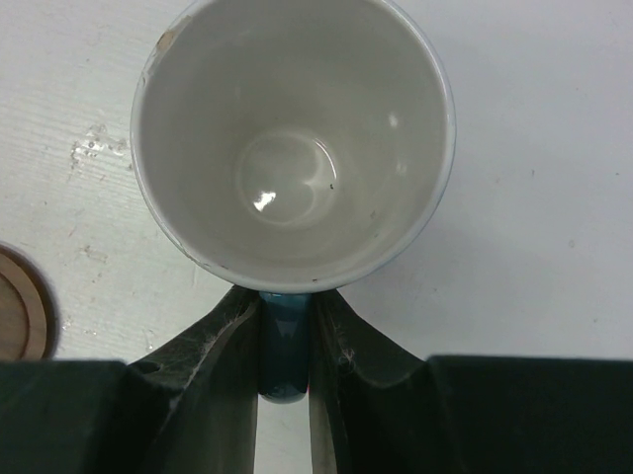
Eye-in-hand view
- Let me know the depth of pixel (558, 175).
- 24.2 centimetres
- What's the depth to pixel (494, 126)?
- 23.7 centimetres
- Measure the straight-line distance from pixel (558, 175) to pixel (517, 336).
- 9.2 centimetres
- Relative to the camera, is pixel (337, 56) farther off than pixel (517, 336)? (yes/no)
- no
